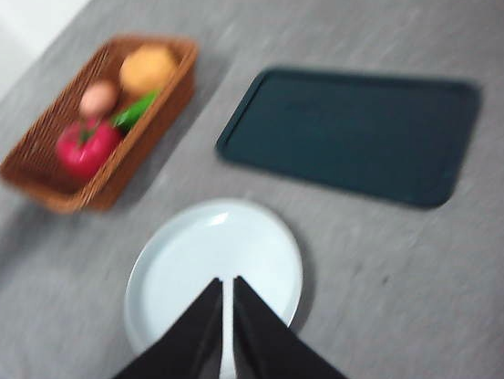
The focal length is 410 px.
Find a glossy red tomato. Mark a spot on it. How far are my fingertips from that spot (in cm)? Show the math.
Where the fingertips would meet: pixel (229, 290), depth ≈ 12.3 cm
Glossy red tomato: pixel (82, 158), depth ≈ 51.2 cm
Ahead = object depth − fingertip depth = 51.2 − 12.3 = 38.9 cm
Right of the fingertips ≈ -18.0 cm
Down from the fingertips ≈ -7.1 cm
Straight-line distance = √(ahead² + right² + down²) = √(38.9² + (-18.0)² + (-7.1)²) = 43.4 cm
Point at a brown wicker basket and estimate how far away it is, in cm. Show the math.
Pixel: (31, 167)
Edge pixels: (42, 203), (164, 37)
Size in the image = √((164 − 42)² + (203 − 37)²) = 206 px
Real size ≈ 28.1 cm
Distance from the camera = focal length × real size / size in the image = 410 × 28.1 / 206 = 55.9 cm
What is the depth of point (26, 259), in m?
0.54
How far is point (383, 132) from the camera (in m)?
0.44
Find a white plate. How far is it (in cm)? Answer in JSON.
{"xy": [225, 238], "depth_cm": 44.1}
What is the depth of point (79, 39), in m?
0.82
